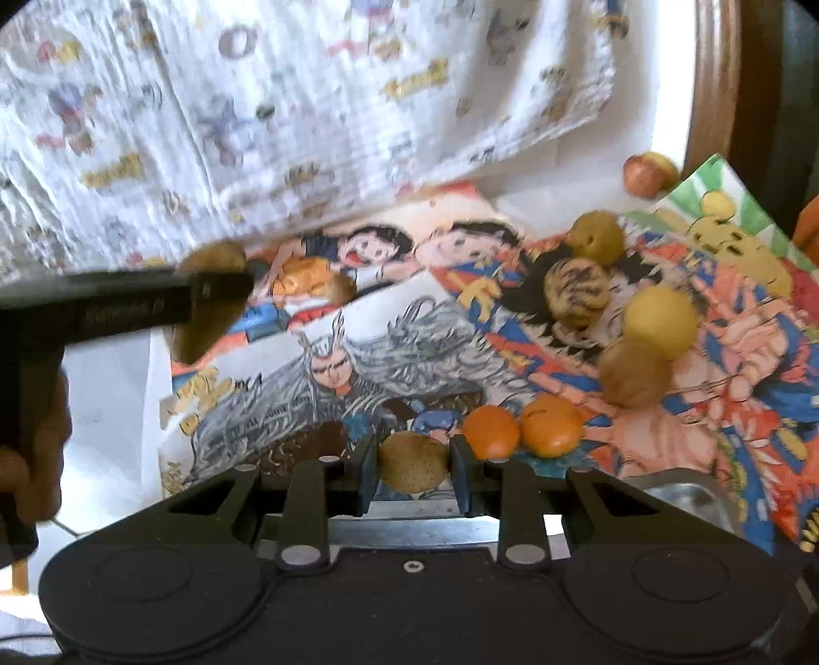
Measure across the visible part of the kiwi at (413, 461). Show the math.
Actual size ≈ 2.2 cm
Edges: (413, 431), (413, 494)
Size in the image = 494 - 431 = 63 px
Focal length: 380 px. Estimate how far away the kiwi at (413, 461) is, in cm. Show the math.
Depth = focal length · actual size / size in the image = 380 · 2.2 / 63 = 13.3 cm
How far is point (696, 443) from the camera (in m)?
0.20
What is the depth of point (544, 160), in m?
0.45
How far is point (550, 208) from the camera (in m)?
0.43
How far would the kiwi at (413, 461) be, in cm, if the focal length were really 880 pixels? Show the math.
Depth = focal length · actual size / size in the image = 880 · 2.2 / 63 = 30.7 cm
